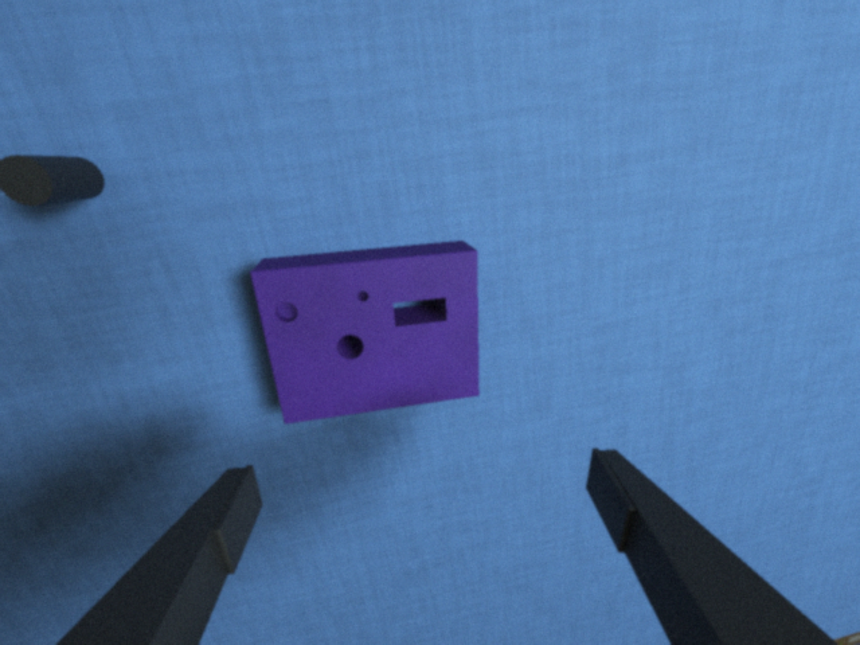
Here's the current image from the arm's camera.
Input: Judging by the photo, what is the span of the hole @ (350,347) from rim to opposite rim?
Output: 1.2 cm
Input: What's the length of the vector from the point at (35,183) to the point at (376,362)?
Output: 13.2 cm
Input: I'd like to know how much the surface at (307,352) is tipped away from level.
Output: 0°
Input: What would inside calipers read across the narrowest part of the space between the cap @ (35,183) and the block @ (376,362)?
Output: 6.4 cm
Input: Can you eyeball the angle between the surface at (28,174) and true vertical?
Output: 90°
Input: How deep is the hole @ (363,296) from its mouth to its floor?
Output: 0.5 cm
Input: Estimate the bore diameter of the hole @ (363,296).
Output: 0.5 cm
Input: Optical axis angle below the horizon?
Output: 67°
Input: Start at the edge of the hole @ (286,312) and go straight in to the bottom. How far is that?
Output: 0.5 cm
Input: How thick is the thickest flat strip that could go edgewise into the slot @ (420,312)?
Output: 1.1 cm
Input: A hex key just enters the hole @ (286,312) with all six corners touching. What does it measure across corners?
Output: 0.9 cm
